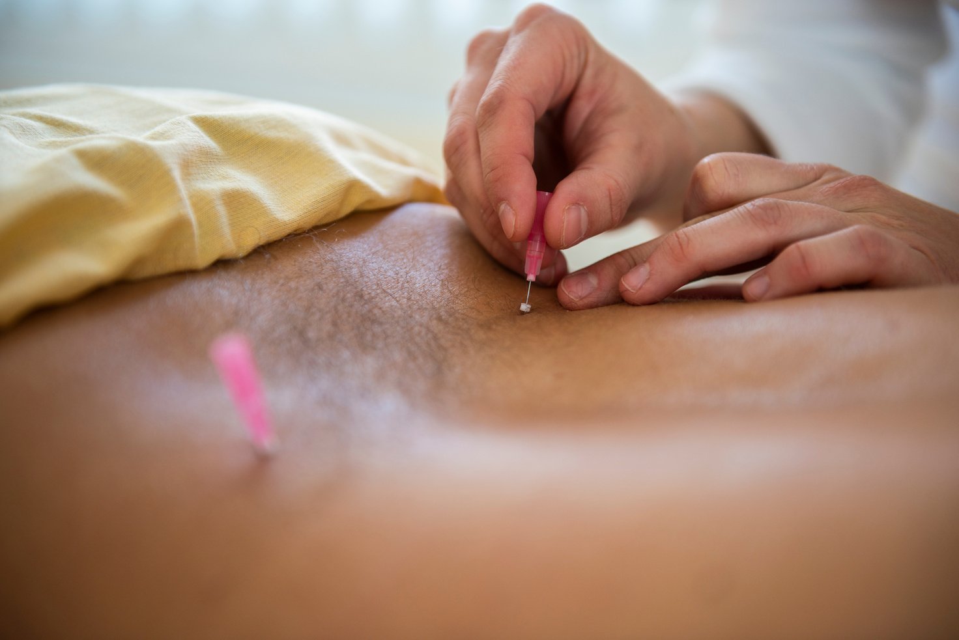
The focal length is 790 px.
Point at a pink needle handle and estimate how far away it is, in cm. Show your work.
Position in the image: (243, 386)
Edge pixels: (225, 333), (268, 452)
Size in pixels = √((268 - 225)² + (452 - 333)²) = 127 px
Physical size ≈ 2.7 cm
Distance from the camera = focal length × physical size / size in pixels = 790 × 2.7 / 127 = 16.8 cm
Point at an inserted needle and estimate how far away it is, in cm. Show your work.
Position in the image: (535, 246)
Edge pixels: (526, 312), (544, 191)
Size in pixels = √((544 - 526)² + (312 - 191)²) = 122 px
Physical size ≈ 4.0 cm
Distance from the camera = focal length × physical size / size in pixels = 790 × 4.0 / 122 = 25.9 cm
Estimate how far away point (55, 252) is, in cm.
20.1
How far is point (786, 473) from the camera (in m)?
0.175
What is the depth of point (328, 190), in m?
0.255
